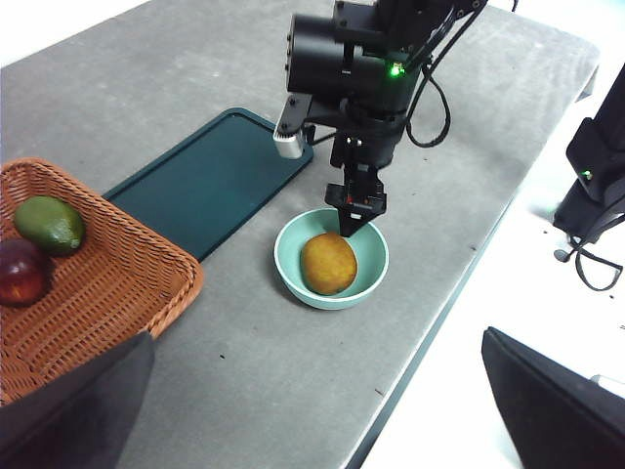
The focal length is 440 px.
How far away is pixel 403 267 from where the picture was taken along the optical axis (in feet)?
1.724

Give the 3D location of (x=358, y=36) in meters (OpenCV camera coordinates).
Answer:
(0.030, -0.153, 0.343)

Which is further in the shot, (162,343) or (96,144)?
(96,144)

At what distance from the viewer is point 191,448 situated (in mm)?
394

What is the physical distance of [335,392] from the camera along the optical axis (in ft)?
1.412

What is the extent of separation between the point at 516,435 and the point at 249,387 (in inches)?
14.12

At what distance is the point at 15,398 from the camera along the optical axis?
0.366 metres

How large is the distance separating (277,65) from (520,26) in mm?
508

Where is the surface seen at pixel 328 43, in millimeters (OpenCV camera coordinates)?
(7, -151, 351)

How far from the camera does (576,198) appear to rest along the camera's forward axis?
530mm

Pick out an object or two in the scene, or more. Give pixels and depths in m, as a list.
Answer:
- yellowish fruit [328,262]: 0.470 m
- dark tray [210,180]: 0.591 m
- bowl [372,284]: 0.455 m

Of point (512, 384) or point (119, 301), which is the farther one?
point (119, 301)

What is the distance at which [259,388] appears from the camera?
0.429 m

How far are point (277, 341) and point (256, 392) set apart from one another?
2.18 inches

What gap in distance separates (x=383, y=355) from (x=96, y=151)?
0.474m

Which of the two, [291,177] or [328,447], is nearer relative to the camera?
[328,447]

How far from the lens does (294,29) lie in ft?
1.154

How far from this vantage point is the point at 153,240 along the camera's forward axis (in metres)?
0.452
